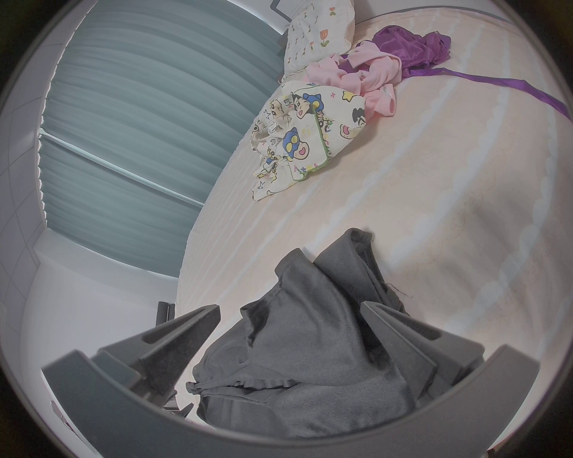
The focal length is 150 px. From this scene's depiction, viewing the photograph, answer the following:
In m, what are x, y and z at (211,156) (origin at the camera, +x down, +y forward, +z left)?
(-0.682, 1.296, 0.705)

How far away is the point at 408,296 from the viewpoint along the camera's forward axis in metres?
0.099

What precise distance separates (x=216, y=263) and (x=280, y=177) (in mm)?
333

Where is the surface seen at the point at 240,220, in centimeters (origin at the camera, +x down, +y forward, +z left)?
(-2.5, 41.4, 12.7)

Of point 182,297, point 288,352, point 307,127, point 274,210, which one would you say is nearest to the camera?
point 288,352

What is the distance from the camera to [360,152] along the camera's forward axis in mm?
182

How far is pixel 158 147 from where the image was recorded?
3.446 ft

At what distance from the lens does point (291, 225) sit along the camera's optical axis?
240 millimetres

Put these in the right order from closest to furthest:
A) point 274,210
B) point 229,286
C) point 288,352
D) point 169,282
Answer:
point 288,352, point 274,210, point 229,286, point 169,282

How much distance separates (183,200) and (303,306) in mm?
1761

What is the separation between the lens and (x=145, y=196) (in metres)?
1.260

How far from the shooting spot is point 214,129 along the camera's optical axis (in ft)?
3.753

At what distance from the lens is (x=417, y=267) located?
101 millimetres

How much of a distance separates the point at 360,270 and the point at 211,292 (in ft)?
1.439

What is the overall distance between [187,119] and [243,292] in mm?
1493

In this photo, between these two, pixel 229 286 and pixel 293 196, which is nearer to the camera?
pixel 293 196

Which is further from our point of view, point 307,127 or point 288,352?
point 307,127

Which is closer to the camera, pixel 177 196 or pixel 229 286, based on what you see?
pixel 229 286

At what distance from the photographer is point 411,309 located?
93 millimetres

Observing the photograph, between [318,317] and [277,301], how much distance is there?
71mm

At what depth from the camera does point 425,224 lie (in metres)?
0.105

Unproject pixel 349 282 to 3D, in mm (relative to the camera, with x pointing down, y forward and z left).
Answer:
(46, 124, -54)

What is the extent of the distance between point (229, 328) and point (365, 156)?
38.4 cm
